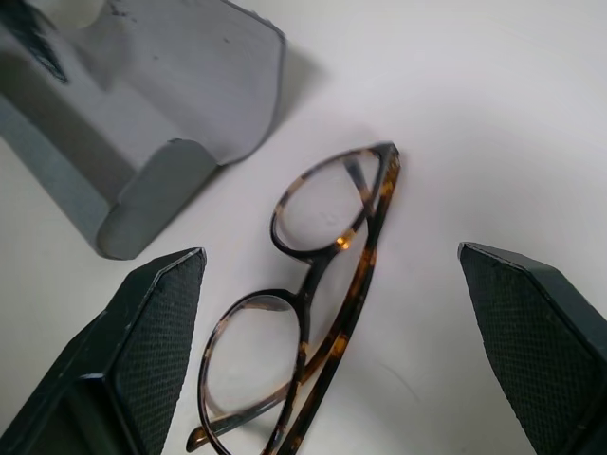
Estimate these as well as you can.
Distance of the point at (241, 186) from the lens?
approx. 168 millimeters
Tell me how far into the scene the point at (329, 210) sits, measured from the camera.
approx. 157 millimeters
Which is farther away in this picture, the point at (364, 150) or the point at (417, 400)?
the point at (364, 150)
